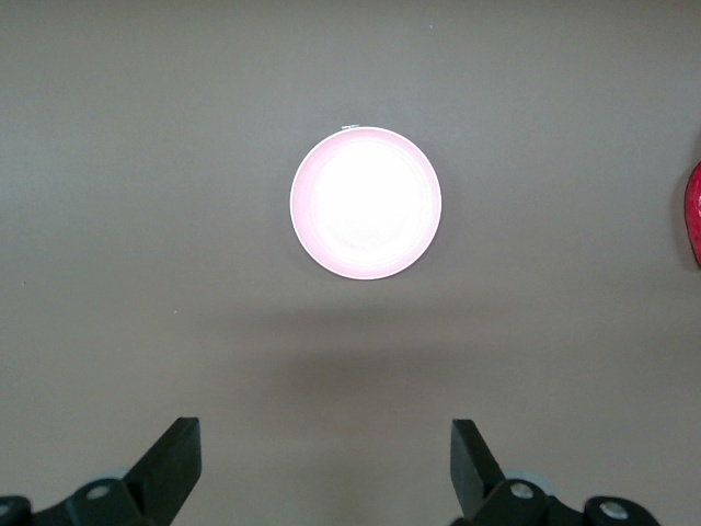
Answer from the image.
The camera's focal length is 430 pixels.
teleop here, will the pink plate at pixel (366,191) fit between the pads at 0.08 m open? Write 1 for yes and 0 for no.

0

